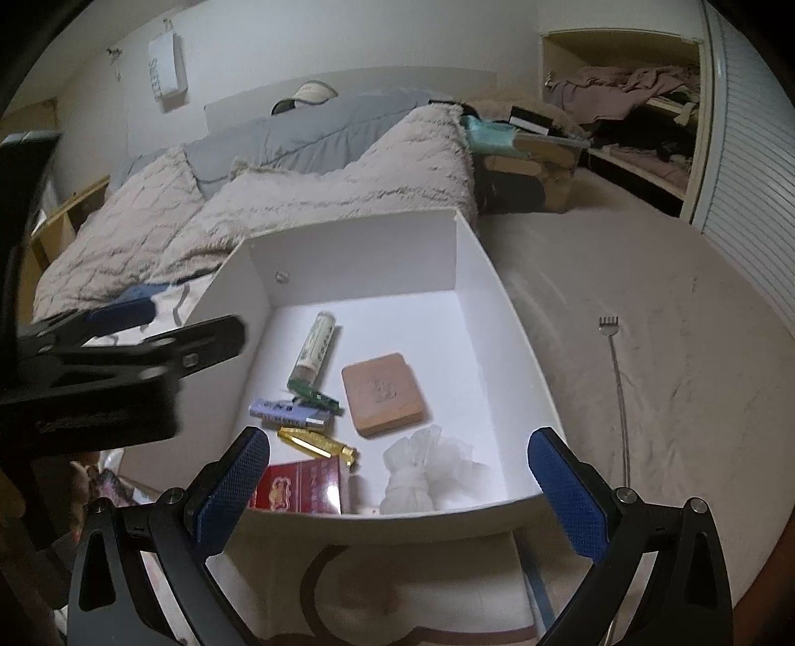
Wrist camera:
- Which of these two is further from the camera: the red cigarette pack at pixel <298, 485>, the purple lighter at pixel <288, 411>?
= purple lighter
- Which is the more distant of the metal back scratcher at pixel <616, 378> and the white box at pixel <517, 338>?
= metal back scratcher
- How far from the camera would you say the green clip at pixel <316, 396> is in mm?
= 273
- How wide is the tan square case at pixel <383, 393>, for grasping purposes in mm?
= 65
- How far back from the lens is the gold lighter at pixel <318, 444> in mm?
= 247
